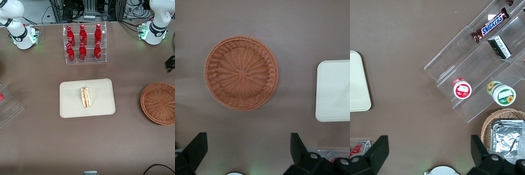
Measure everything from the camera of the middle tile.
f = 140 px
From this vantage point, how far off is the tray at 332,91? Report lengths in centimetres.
Around 60.7 centimetres
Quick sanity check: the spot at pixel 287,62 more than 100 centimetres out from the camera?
No
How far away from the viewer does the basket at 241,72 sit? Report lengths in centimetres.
Around 59.4 centimetres
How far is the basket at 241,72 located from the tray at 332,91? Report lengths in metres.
Around 0.395 metres
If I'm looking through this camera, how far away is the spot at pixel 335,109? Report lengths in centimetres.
Around 62.2 centimetres
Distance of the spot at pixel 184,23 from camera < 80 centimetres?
Yes
